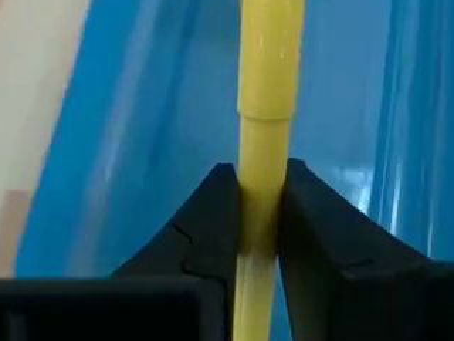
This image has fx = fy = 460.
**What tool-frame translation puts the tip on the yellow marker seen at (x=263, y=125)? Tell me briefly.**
I'd say 0 millimetres right, 23 millimetres up and 19 millimetres back.

